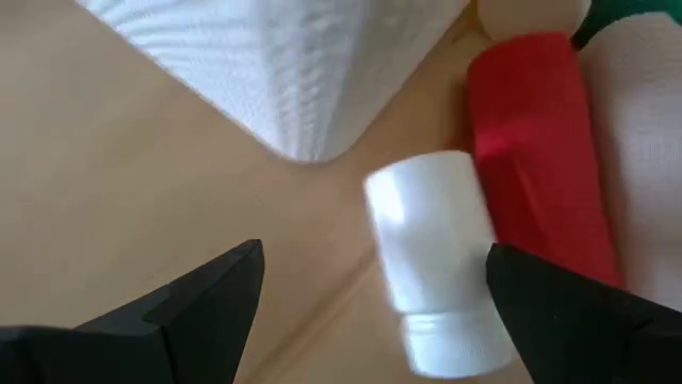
Prompt: From the camera's perspective, should a hand pushing the red-white tube at 533,149 sideways away from the gripper start on its left or right side?
Response: left

Prompt: Which side of the red-white tube at 533,149 would you tap to send it away from the middle of the picture, left or right?
Response: left

